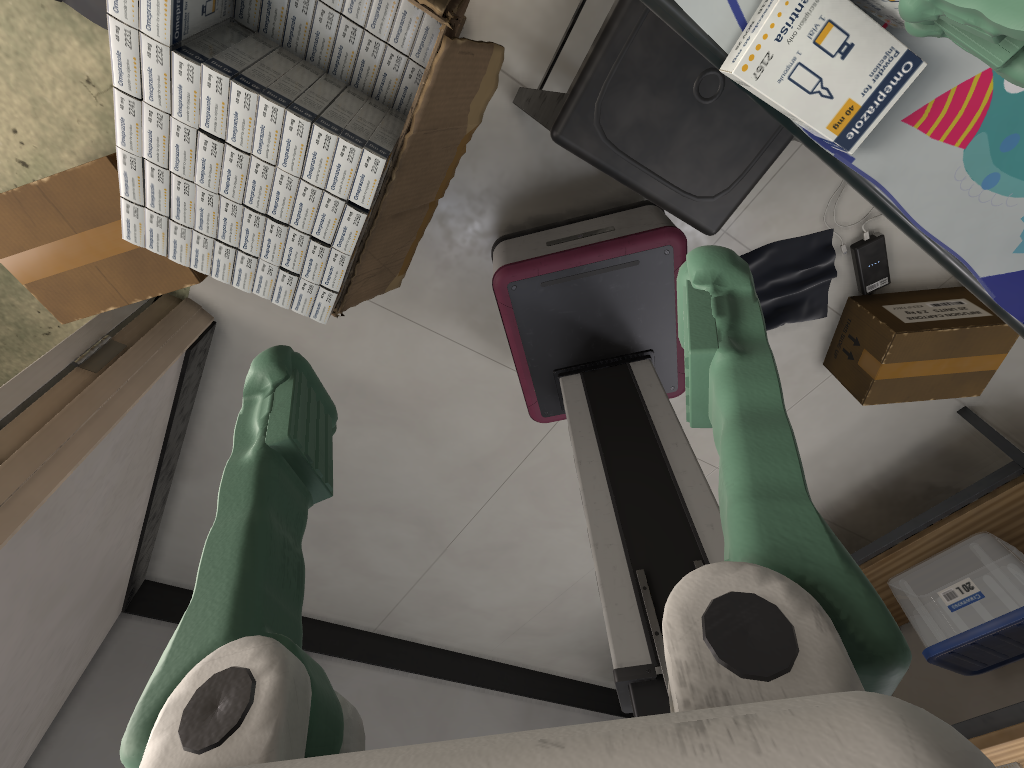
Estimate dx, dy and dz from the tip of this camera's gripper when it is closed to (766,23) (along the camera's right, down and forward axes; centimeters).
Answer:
(17.1, -22.2, 17.5)

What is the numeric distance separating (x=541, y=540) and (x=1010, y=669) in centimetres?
160.0

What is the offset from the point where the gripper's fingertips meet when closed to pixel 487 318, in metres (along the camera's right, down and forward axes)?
(-0.059, -0.161, 1.125)

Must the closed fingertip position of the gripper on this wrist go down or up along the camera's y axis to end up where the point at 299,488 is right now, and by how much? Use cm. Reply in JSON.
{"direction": "down", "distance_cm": 3.6}

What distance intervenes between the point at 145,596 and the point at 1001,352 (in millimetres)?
2887

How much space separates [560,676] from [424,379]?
6.965ft

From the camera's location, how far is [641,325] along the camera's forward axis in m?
1.008

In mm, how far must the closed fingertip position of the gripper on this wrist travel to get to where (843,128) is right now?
372

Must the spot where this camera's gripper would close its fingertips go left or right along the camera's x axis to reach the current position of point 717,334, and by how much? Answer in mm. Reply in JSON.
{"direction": "right", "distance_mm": 47}

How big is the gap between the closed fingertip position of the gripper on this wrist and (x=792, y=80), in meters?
0.342

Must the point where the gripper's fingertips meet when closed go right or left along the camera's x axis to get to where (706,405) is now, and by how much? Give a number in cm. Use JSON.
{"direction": "right", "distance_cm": 4.7}

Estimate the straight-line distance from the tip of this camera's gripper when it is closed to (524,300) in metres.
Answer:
0.843

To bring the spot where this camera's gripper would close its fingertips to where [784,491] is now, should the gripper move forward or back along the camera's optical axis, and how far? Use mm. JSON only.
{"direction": "back", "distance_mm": 68}

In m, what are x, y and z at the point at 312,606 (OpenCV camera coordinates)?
(-0.880, 0.982, 2.106)

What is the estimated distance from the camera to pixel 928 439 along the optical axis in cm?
159.2

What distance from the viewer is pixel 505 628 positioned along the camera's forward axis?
2284 mm

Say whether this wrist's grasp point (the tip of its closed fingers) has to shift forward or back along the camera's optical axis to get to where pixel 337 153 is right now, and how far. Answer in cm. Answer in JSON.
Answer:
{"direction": "forward", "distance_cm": 36.0}

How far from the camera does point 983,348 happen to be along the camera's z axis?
113.7cm

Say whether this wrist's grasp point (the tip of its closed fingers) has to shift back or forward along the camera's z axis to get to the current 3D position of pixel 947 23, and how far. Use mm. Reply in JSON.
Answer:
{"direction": "forward", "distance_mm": 48}

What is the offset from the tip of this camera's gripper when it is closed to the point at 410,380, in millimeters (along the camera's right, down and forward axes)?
(-287, 2, 1240)
